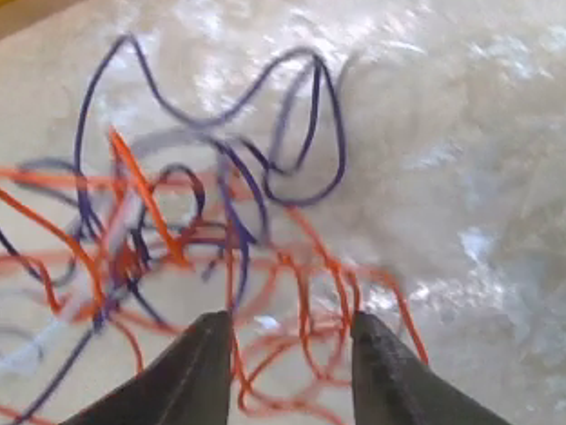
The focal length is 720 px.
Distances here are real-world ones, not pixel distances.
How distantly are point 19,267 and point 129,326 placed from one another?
6.0cm

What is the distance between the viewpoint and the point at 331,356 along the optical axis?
9.03 inches

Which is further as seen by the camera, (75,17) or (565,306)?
(75,17)

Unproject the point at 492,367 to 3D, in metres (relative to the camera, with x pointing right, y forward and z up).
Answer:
(0.061, 0.203, -0.045)

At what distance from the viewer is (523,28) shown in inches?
7.23

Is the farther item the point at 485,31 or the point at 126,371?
the point at 126,371

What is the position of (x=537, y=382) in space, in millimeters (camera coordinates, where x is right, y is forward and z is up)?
(72, 197, -48)

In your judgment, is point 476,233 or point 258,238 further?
point 258,238

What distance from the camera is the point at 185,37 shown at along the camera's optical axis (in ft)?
0.772

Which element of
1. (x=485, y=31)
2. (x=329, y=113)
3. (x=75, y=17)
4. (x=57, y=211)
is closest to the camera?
(x=485, y=31)

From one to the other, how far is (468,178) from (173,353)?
0.111 meters

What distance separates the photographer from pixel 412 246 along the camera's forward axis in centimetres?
20.9

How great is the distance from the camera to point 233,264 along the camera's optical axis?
242 mm

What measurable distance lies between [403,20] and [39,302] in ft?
0.614

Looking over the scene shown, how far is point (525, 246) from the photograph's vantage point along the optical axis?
19.3cm

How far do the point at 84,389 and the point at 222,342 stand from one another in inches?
7.32

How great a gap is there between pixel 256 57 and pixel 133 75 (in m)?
0.050

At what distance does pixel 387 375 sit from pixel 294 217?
0.414 feet

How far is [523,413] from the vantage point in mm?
201

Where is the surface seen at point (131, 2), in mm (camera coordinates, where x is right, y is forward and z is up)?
(-51, 243, 70)

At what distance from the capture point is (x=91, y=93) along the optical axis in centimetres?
26.0

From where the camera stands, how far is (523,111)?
0.613ft

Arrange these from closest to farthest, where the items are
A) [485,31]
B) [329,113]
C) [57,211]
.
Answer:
[485,31] → [329,113] → [57,211]
